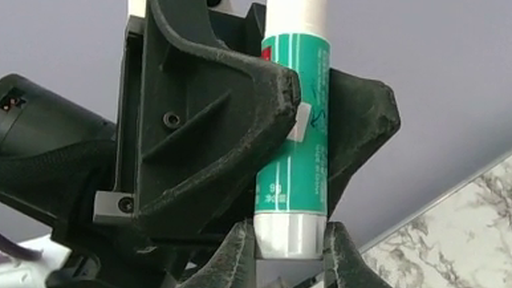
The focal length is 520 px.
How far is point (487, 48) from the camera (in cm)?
73.9
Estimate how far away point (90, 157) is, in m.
0.250
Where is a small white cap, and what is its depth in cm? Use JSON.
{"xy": [297, 5], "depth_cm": 14.2}
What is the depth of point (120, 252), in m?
0.292
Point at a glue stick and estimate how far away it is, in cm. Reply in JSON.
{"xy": [292, 181], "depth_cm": 13.2}
